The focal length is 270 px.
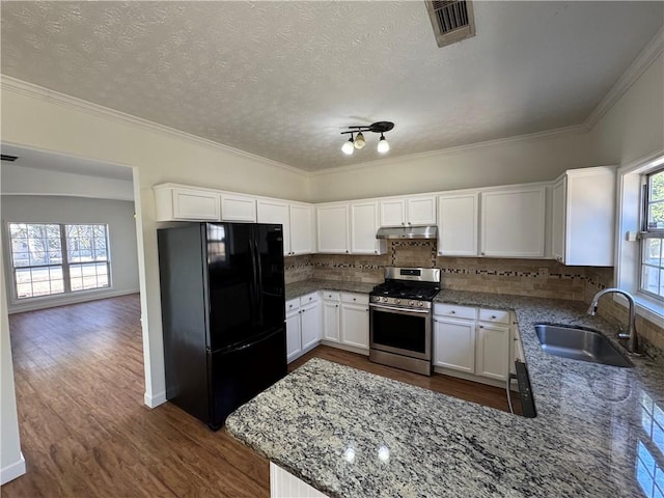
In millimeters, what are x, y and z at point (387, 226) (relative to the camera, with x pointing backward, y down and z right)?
(-3680, -300, 747)

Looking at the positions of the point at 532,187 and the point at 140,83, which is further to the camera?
the point at 532,187

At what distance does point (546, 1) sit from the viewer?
1280mm

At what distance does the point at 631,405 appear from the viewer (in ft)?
3.81

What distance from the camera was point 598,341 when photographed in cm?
198

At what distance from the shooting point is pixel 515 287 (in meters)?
3.21

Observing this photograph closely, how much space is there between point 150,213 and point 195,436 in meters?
2.03

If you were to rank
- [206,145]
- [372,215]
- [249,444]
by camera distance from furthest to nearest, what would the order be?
[372,215] > [206,145] > [249,444]

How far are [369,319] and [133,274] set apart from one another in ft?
25.4

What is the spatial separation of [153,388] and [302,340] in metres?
1.67

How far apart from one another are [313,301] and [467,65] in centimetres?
304

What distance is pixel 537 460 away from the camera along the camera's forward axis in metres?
0.83

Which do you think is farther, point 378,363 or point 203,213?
point 378,363

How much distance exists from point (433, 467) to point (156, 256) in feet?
9.19

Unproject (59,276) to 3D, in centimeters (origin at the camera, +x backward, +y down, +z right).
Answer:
(-680, 68, -677)

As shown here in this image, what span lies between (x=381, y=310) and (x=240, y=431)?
261 cm

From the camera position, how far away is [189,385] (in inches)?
99.0

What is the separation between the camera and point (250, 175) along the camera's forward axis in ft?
12.1

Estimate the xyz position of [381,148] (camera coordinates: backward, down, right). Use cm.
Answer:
(-250, -92, 45)

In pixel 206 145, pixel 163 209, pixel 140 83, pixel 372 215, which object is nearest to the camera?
pixel 140 83

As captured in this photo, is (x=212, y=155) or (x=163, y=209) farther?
(x=212, y=155)

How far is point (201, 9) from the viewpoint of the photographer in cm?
130

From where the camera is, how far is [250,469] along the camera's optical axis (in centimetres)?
198
